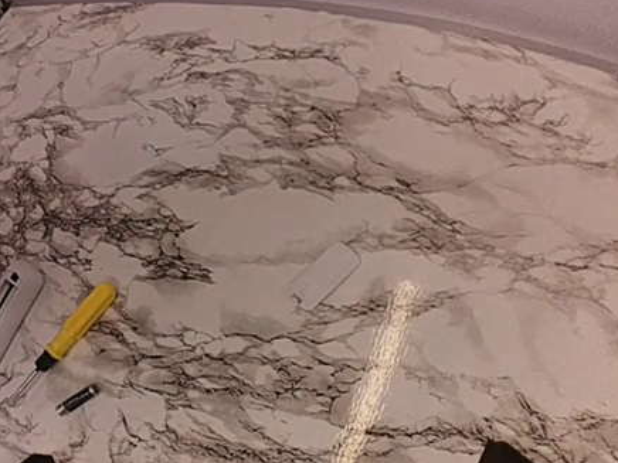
- the surface at 111,193 or the surface at 180,24 farther away: surface at 180,24
- the surface at 251,2/the surface at 496,273 closer to camera: surface at 496,273
- camera range to the surface at 267,436 (cm): 34
- the surface at 281,48 depth value (cm): 49
- the surface at 163,349 depth (cm): 37
- dist the surface at 251,2 to the surface at 180,24 (cm): 9
